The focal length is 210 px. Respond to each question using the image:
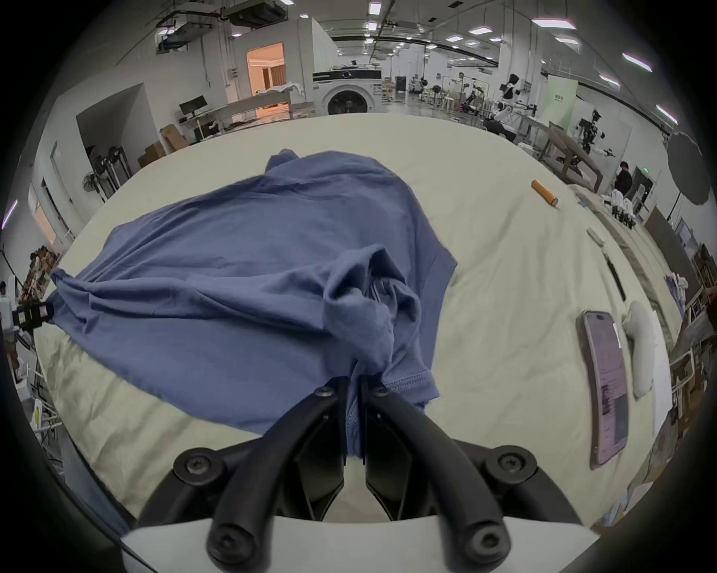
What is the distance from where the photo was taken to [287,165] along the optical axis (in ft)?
0.856

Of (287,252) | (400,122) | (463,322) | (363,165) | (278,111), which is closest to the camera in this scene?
(463,322)

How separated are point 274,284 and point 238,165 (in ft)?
1.321

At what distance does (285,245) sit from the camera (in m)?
0.181

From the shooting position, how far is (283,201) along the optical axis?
227mm

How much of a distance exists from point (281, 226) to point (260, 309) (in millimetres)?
98

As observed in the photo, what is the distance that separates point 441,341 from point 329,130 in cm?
60.7

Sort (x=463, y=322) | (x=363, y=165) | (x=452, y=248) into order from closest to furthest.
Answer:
(x=463, y=322) → (x=452, y=248) → (x=363, y=165)

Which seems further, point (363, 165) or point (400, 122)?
point (400, 122)

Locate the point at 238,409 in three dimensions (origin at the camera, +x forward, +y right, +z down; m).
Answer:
(0.105, -0.075, 0.076)

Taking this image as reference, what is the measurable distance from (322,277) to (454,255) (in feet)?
0.440

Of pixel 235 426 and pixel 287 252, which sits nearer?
pixel 235 426

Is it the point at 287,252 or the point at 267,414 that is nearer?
the point at 267,414

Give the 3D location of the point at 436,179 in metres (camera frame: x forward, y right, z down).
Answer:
(0.291, 0.121, -0.168)

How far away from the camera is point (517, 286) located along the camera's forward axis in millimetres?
175

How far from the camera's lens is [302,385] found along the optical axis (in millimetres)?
118

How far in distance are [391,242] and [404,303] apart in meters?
0.061

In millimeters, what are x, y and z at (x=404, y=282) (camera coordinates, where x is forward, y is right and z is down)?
(149, 33, -3)

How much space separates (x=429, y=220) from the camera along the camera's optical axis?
0.227 meters

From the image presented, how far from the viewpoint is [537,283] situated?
0.177 meters

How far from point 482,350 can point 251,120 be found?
7222 mm

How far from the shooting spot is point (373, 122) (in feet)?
1.844

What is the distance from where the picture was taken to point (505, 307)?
16.2cm
